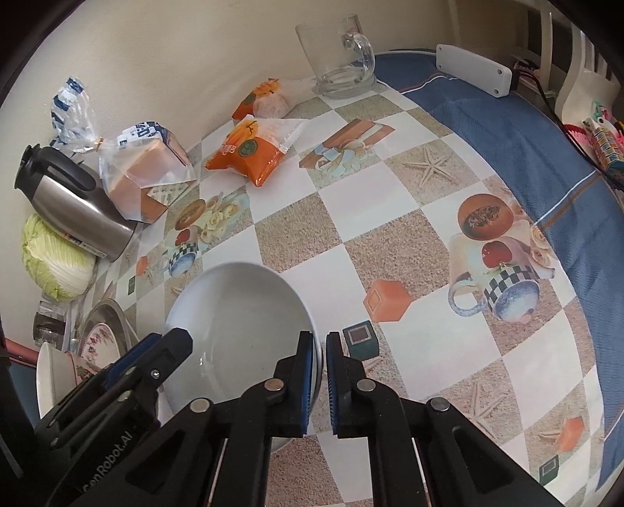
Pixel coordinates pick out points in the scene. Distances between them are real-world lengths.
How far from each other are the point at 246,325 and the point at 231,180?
189mm

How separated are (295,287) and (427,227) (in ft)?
0.36

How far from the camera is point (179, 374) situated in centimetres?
13.1

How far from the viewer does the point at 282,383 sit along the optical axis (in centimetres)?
7.8

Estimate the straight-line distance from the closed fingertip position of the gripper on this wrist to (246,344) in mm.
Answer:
52

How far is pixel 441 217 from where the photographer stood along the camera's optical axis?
0.524 feet

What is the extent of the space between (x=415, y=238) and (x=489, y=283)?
0.209 feet

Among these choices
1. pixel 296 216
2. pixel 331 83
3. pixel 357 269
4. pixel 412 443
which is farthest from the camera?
pixel 331 83

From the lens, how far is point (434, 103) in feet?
0.66

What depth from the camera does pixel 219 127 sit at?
0.34 metres

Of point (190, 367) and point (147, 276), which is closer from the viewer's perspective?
point (190, 367)

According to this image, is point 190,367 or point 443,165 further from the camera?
point 443,165

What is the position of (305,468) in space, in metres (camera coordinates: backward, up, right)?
(-0.129, -0.137, -0.007)

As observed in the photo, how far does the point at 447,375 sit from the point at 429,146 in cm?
19.5

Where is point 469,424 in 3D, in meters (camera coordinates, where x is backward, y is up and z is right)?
(-0.051, -0.046, 0.047)

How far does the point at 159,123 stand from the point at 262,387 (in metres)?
0.45

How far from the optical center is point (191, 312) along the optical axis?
148 millimetres

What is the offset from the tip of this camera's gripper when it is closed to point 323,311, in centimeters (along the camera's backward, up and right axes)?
(-3.7, 1.1, 0.4)

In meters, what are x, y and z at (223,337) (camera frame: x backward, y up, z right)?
(-0.153, -0.043, -0.064)

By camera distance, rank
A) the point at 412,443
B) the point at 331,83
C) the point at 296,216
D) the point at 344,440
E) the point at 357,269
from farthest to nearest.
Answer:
the point at 331,83 > the point at 296,216 > the point at 357,269 > the point at 344,440 > the point at 412,443

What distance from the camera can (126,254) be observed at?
30.6cm

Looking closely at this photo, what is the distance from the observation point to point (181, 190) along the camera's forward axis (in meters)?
0.29

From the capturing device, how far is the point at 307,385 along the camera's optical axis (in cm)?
8.0

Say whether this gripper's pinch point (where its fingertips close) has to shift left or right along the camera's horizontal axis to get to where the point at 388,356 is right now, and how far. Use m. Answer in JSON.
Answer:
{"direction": "right", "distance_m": 0.045}

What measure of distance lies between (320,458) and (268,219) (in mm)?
202

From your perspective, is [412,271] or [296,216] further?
[296,216]

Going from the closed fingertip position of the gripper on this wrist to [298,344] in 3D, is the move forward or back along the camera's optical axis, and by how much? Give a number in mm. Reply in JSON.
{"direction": "back", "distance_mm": 26}
